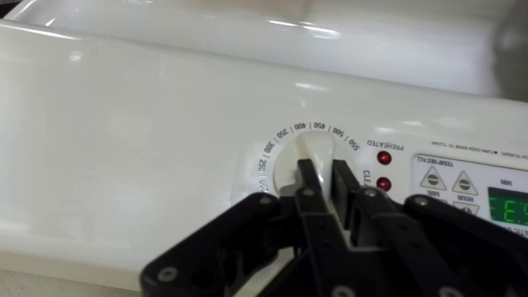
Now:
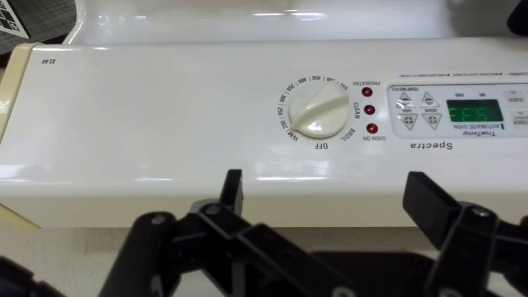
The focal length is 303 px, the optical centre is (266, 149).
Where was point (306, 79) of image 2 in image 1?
[305, 125]
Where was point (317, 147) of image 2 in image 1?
hidden
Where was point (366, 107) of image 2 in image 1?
[380, 180]
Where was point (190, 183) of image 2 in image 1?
[117, 252]
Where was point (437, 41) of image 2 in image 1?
[485, 101]
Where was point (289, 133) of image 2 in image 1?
hidden
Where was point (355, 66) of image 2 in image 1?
[373, 118]
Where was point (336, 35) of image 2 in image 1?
[352, 62]
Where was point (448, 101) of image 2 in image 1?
[489, 189]
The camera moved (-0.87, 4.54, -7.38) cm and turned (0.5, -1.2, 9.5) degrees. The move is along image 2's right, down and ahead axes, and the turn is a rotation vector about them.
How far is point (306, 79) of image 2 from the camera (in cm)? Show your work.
In image 1: (305, 125)
Lens distortion: small
With the camera's turn undone = (305, 125) rotated by (-0.5, 1.2, -9.5) degrees = (307, 121)
Shift in y = 121 − 79 = 42 px
Pixels from centre = 121 − 149 = -28 px
Depth = (focal length × move down − pixels from centre × move ahead) / shift = (303 × 4.54 − (-28) × (-7.38)) / 42 = (1375.62 − 206.64) / 42 = 1168.98 / 42 = 27.8 cm
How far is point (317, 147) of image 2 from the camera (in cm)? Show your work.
In image 1: hidden, so can't triangulate
Depth by eye ≈ 25.3 cm
